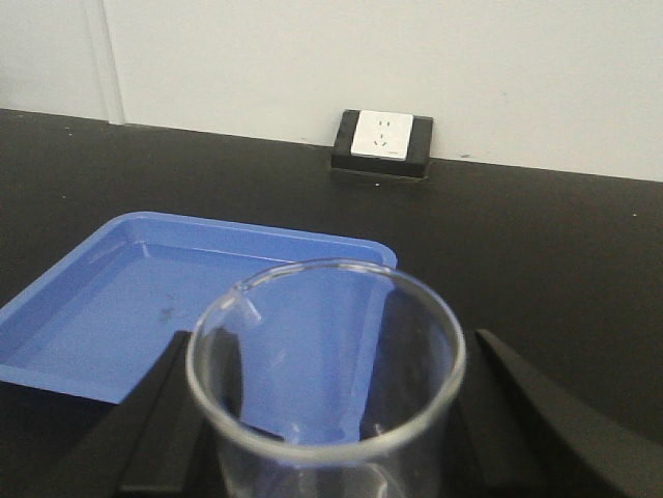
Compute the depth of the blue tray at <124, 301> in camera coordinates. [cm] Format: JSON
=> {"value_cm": 50.5}
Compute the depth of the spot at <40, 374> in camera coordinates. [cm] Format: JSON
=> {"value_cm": 38.5}
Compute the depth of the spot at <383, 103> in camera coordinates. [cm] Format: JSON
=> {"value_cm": 82.9}
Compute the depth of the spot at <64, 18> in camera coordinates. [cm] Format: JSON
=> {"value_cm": 89.0}
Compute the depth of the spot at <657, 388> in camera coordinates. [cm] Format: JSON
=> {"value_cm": 42.3}
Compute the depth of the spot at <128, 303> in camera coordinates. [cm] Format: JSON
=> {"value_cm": 50.3}
